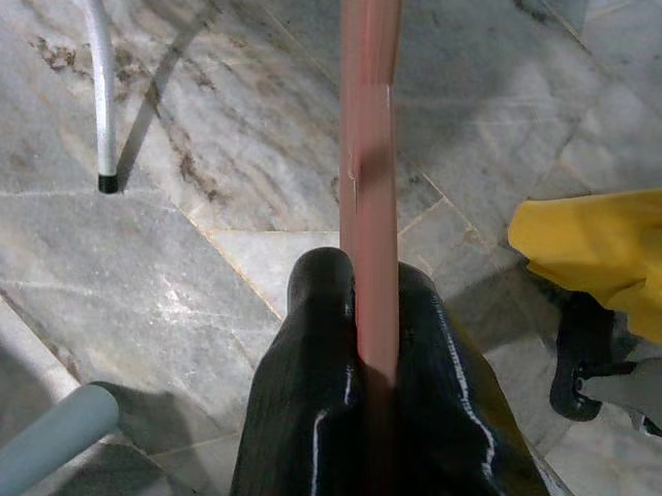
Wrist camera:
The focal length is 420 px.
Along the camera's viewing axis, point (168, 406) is 0.648 meters out.
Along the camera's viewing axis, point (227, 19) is 0.646 meters out.
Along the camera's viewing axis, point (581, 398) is 0.588 meters out.
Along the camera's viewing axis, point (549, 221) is 0.553 meters out.
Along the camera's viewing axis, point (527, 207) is 0.615 meters out.
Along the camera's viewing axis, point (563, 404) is 0.614 meters out.
